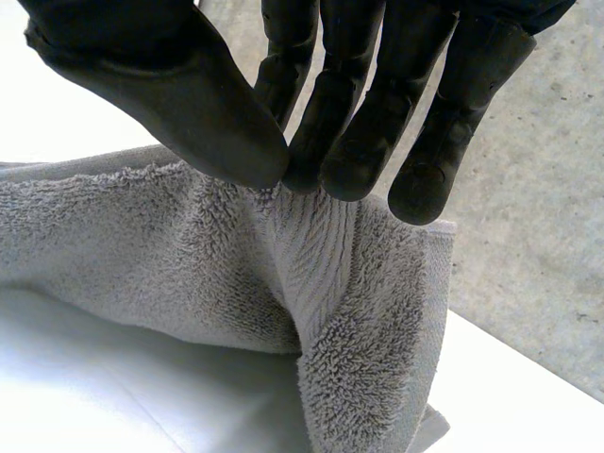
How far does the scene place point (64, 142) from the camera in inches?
27.93

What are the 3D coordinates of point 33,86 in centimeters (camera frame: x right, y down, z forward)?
(-51.6, -26.7, 71.6)

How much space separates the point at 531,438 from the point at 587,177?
384 millimetres

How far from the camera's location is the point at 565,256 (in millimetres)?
585

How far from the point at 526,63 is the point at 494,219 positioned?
0.252 metres

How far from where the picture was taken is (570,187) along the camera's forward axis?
1.875 feet

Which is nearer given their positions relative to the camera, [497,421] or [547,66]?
[497,421]

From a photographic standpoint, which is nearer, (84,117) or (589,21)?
(589,21)

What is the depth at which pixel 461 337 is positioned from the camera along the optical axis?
0.592 m

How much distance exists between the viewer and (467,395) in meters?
0.449

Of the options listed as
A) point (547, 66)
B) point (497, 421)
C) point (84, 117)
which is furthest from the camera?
point (84, 117)

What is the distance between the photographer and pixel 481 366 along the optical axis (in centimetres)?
53.0

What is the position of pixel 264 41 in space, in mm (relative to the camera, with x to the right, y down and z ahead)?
(-74, -398, 812)

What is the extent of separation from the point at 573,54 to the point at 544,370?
0.498 metres

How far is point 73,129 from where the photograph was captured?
749mm

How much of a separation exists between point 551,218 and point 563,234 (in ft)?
0.100

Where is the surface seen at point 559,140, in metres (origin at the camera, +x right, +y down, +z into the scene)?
(0.404, -0.129, 0.572)

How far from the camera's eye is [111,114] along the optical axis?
817mm

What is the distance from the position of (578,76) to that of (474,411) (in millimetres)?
503

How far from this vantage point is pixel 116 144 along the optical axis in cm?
78.7

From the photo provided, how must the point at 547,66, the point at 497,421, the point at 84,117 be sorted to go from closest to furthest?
the point at 497,421
the point at 547,66
the point at 84,117

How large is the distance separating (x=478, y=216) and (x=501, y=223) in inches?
1.50
